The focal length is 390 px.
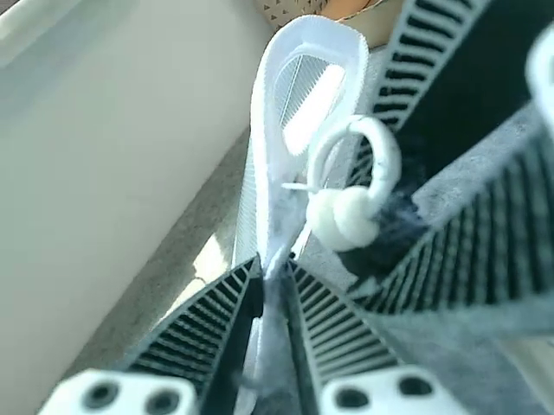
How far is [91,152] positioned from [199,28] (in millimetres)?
209

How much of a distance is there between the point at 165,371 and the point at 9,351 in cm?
43.2

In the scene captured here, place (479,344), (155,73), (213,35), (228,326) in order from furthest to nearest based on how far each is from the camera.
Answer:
(213,35)
(155,73)
(479,344)
(228,326)

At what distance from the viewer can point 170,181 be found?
1.651 ft

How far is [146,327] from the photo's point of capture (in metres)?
0.394

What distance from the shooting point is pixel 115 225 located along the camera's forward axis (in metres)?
0.465

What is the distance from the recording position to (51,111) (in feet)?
1.331

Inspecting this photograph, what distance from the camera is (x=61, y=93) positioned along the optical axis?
16.13 inches

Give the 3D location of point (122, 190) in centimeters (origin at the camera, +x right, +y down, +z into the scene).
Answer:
(-18.3, -2.0, 46.5)

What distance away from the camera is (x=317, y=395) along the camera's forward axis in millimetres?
74

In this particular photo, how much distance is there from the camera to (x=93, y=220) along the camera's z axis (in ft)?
1.470

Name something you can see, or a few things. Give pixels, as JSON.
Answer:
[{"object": "pouch", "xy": [258, 165]}]

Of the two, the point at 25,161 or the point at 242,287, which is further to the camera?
the point at 25,161

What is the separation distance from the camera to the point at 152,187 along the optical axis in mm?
489

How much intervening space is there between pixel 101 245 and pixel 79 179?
8.1 centimetres

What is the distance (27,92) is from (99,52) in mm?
87

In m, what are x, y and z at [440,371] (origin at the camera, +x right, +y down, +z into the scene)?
(0.084, 0.085, 0.202)

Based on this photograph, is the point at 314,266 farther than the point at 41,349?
No
